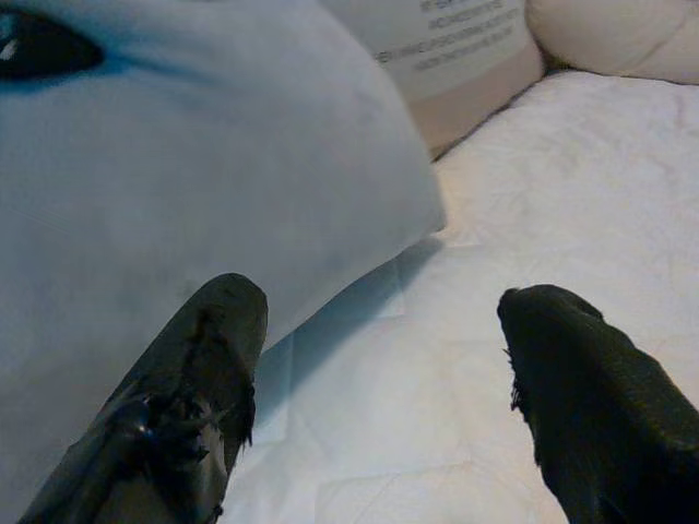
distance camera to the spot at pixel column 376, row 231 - 12.6 inches
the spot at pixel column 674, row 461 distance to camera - 2.2 inches
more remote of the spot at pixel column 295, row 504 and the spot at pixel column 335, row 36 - the spot at pixel column 335, row 36
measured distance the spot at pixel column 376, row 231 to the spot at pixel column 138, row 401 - 10.6 inches
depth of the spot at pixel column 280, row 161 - 9.6 inches
